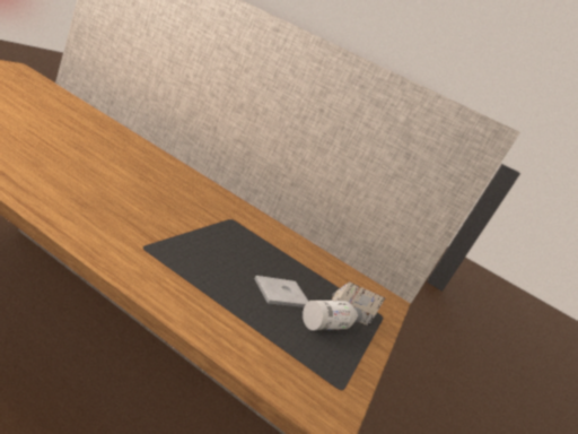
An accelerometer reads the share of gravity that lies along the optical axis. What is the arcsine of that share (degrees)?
19°.
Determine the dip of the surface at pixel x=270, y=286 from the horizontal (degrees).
1°.
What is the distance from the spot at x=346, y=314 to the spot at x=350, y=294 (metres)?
0.085 metres.
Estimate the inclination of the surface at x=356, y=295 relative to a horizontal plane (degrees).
90°.
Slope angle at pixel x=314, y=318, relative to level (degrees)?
90°.
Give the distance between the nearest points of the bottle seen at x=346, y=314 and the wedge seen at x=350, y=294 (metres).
0.016 metres.
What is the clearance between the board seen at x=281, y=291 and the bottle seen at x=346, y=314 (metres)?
0.031 metres.
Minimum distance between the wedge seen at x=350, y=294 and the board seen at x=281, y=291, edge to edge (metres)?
0.067 metres.
